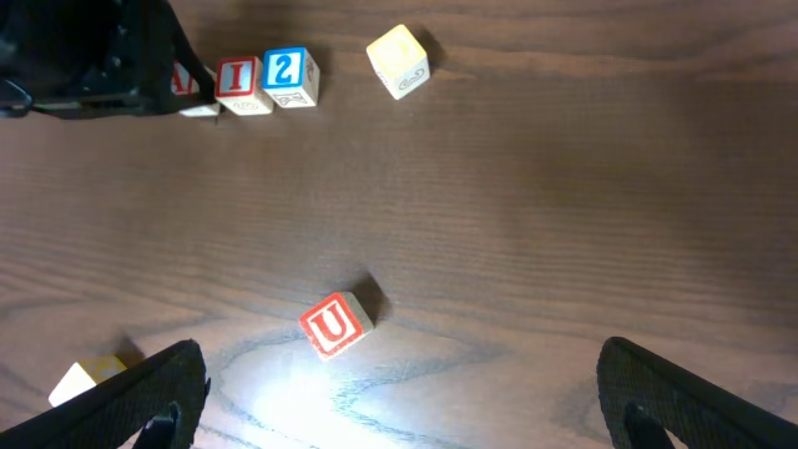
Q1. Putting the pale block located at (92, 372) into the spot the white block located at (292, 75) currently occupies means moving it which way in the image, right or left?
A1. right

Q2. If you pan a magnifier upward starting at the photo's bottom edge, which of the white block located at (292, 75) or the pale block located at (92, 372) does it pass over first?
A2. the pale block

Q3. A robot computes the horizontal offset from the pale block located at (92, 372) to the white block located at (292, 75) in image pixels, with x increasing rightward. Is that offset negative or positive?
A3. positive

